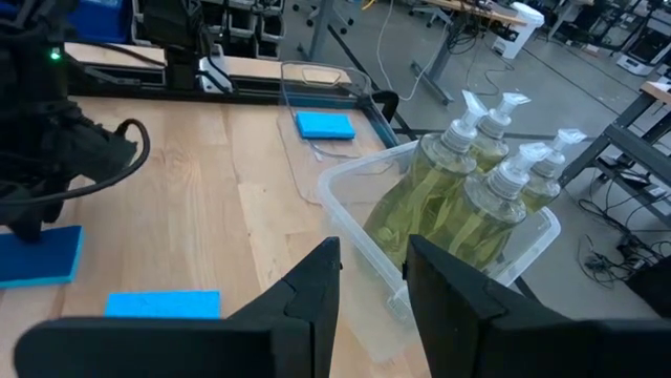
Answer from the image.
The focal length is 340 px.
the blue sponge at <178, 305> forward offset from fingertips along the tool axis: 181 millimetres
the blue sponge at <178, 305> lateral offset from jaws: left 171 millimetres
